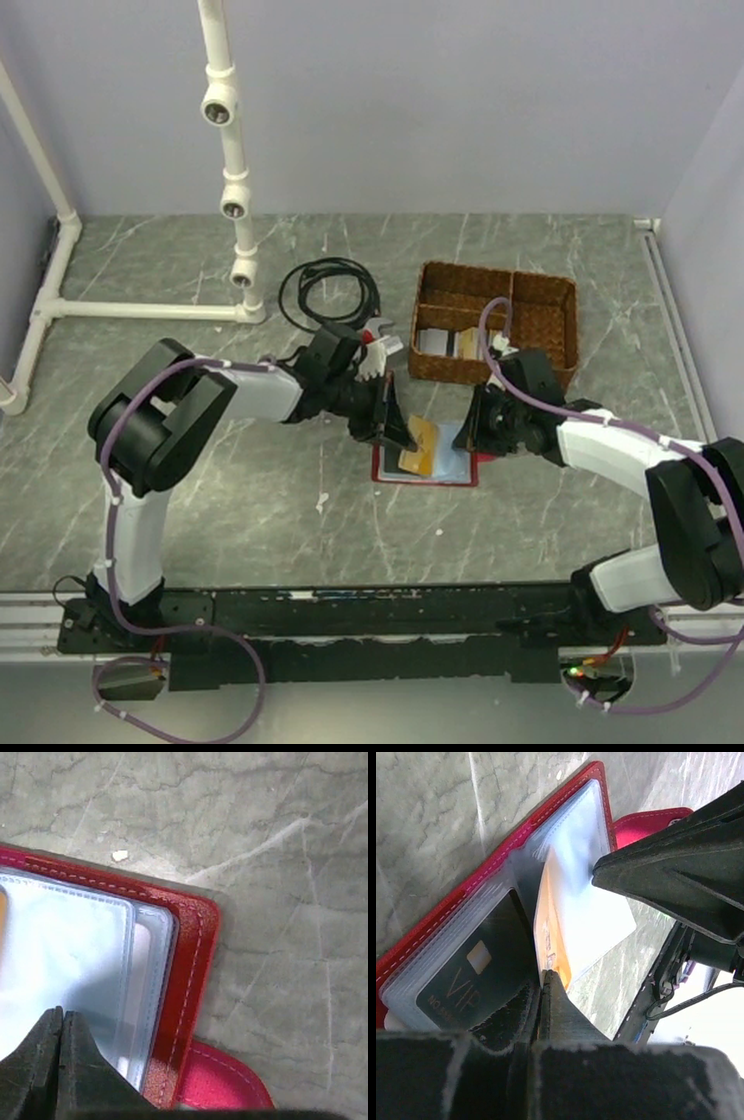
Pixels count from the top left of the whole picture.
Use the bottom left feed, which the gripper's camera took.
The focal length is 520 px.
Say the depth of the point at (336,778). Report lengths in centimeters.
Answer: 12
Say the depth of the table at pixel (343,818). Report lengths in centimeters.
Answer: 12
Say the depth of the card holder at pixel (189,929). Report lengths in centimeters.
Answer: 14
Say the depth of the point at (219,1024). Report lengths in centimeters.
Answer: 14
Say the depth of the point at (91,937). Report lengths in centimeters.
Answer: 14
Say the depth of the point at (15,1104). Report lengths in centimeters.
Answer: 8
